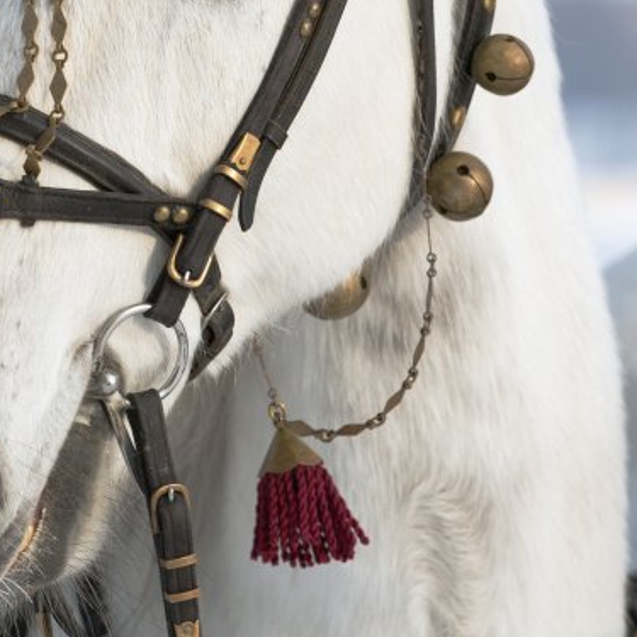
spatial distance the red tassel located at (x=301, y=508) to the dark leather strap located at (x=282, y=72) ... 26 cm
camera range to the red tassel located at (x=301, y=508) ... 133 cm
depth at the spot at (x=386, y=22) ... 132 cm
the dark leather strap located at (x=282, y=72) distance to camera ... 126 cm
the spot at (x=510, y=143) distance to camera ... 141 cm
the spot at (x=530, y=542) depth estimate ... 137 cm
